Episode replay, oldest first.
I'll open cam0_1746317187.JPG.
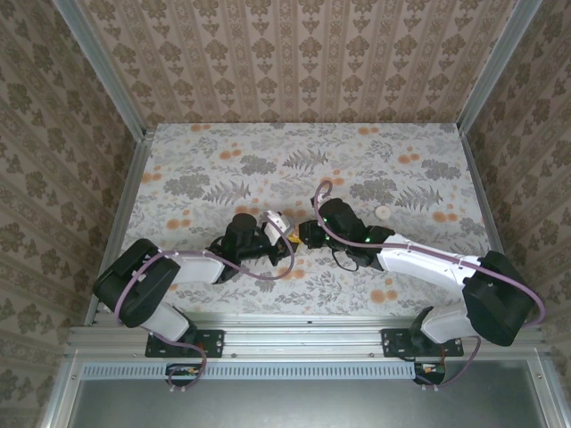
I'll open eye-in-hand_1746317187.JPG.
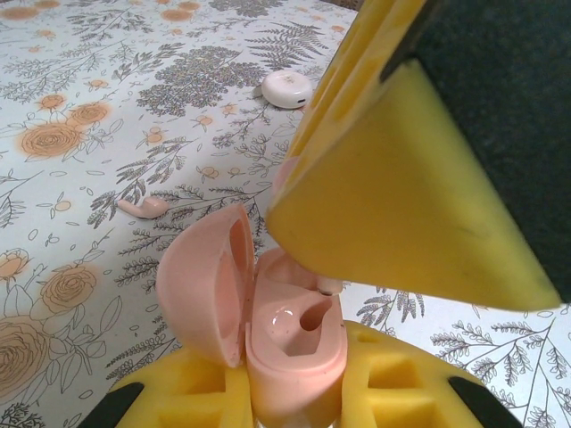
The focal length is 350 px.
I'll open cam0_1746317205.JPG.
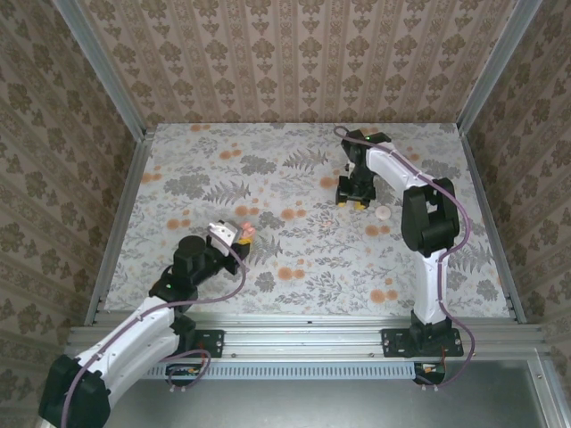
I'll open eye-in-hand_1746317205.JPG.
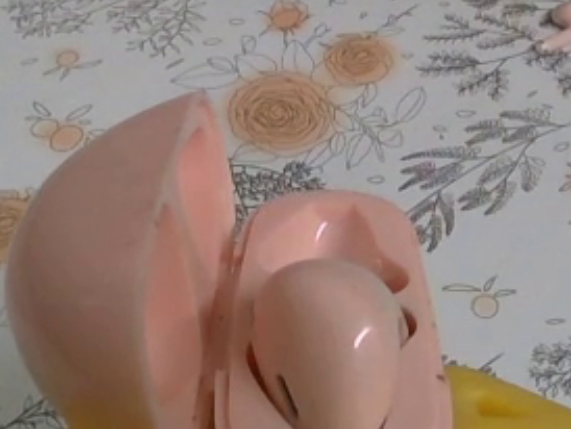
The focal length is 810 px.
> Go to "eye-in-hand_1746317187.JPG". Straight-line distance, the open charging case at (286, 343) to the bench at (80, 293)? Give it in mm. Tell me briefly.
Looks like 166 mm.
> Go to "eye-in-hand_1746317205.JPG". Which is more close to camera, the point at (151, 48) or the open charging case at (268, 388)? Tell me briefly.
Should be the open charging case at (268, 388).
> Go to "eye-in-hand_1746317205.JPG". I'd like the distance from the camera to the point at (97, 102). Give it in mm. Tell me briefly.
The point at (97, 102) sits about 305 mm away.
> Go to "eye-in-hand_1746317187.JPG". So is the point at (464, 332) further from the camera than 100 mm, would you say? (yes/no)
yes
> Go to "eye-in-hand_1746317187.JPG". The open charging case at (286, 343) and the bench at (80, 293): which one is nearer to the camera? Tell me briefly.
The open charging case is closer to the camera.
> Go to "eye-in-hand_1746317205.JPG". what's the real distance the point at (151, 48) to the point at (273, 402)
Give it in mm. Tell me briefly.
About 270 mm.
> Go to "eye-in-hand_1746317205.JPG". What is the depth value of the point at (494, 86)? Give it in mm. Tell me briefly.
It's 309 mm away.
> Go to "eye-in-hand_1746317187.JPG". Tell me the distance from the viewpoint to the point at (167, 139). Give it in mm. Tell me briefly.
Approximately 286 mm.
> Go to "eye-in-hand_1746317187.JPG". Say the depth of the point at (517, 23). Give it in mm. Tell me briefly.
30 mm or so.
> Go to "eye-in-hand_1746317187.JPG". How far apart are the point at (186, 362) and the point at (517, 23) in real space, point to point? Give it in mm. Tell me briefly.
Around 74 mm.
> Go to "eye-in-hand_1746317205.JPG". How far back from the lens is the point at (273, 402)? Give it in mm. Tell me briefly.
Depth: 71 mm.
